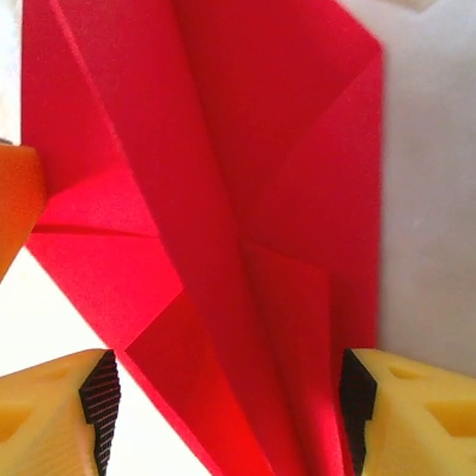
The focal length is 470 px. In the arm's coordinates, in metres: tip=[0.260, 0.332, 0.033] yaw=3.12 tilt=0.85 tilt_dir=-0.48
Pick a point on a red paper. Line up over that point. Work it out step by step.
Red paper: at (201, 90)
Going straight down, the gripper lands at: (293, 341)
Gap right in the picture ≈ -0.024 m
Gap up in the picture ≈ 0.057 m
Picture right, in the arm's axes = (cos(yaw), sin(yaw)) = (cos(3.12), sin(3.12)) = (-1.000, 0.022)
Picture up, in the arm's axes = (-sin(yaw), cos(yaw)) = (-0.022, -1.000)
Move = gap right * picture right + gap up * picture up = -0.024 * (-1.000, 0.022) + 0.057 * (-0.022, -1.000) = (0.023, -0.058) m
Goal = tip + move = (0.260, 0.332) + (0.023, -0.058) = (0.283, 0.274) m
Distance to move = sqrt(0.023^2 + (-0.058)^2) = 0.062 m
Lined up before the move (within 0.02 m)? 0.062 >= 0.02, so no
